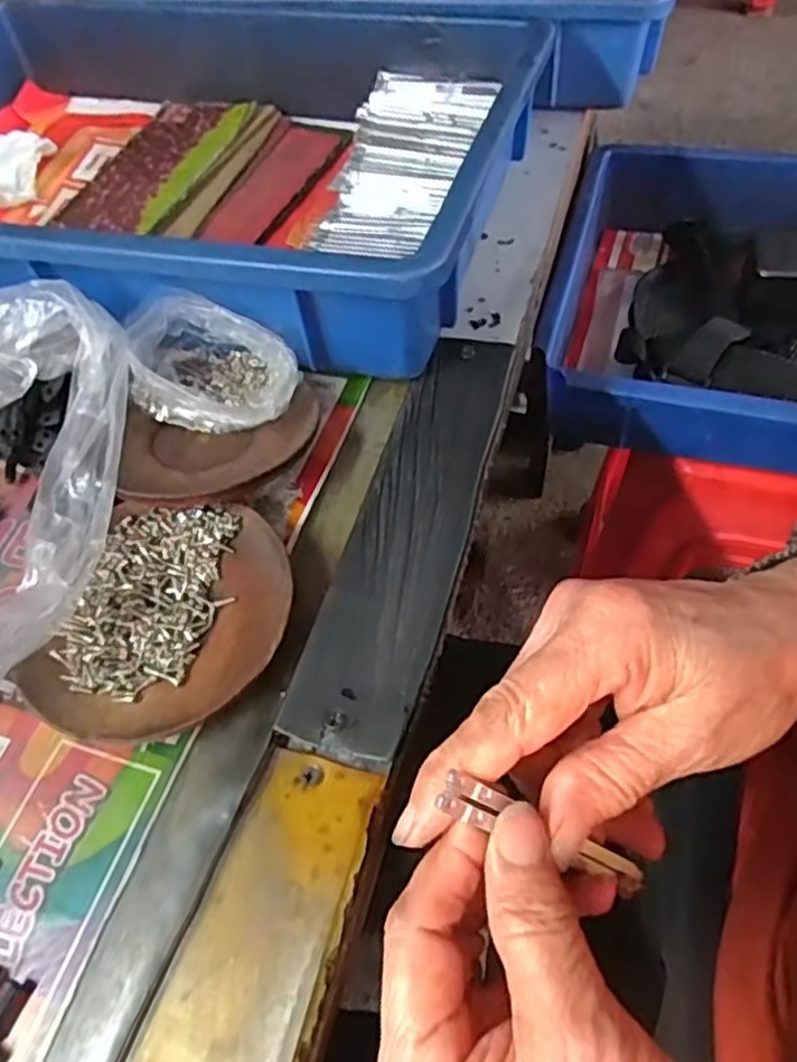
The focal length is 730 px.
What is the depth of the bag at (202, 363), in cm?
36.3
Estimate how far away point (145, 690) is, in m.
0.293
